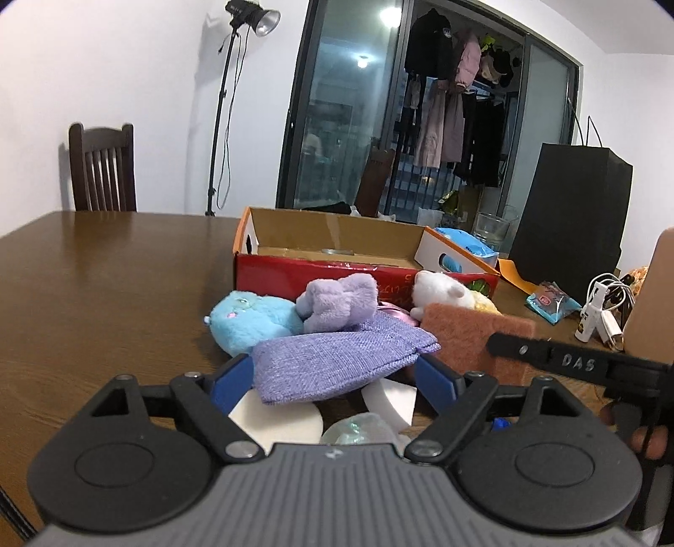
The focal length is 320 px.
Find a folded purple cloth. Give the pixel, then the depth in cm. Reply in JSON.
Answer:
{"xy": [337, 361], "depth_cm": 19.6}

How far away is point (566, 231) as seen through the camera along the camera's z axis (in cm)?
49.2

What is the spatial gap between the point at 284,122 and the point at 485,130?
2.339m

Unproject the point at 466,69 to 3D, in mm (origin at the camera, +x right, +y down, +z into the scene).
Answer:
(1080, -1752, 2000)

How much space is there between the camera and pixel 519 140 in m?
1.928

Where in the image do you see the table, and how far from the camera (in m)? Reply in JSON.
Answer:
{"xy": [105, 273], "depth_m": 0.341}

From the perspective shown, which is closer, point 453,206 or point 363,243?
point 363,243

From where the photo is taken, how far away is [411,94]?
106.74 inches

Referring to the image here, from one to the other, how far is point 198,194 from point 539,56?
2.792 meters

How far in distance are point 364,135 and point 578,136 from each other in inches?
74.59

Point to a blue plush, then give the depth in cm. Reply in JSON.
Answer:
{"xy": [248, 320], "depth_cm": 24.9}

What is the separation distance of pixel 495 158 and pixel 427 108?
92.4 centimetres

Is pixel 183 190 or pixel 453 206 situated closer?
pixel 183 190

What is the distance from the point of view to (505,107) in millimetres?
2694

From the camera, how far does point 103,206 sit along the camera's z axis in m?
0.756

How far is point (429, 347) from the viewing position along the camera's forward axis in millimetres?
225

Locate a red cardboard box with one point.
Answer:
[328,257]

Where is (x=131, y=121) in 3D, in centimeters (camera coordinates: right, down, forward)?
(-77.9, -61.2, 89.8)

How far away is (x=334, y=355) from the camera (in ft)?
0.659

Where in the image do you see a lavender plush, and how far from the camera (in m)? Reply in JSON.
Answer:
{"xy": [337, 301], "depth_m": 0.235}

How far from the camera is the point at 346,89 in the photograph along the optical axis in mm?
1756

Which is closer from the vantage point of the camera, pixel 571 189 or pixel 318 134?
pixel 571 189
